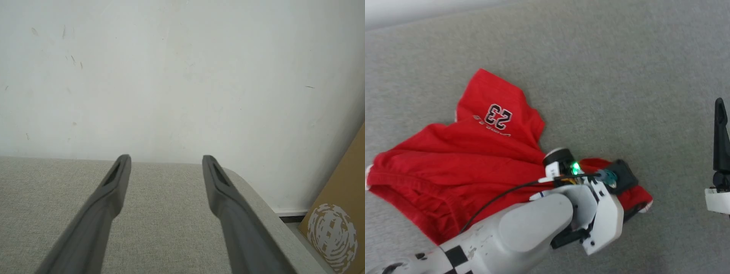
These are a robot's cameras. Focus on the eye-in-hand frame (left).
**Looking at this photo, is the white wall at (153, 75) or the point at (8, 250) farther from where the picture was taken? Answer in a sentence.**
It's the white wall at (153, 75).

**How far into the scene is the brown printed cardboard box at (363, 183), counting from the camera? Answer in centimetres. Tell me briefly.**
Somewhere near 63.1cm.

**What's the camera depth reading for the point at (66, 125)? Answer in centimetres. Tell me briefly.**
Depth: 48.5cm.

